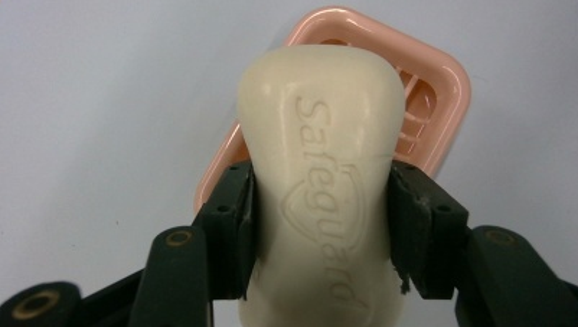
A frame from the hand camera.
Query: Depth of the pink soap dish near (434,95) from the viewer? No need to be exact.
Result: around 0.15 metres
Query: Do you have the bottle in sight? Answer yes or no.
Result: no
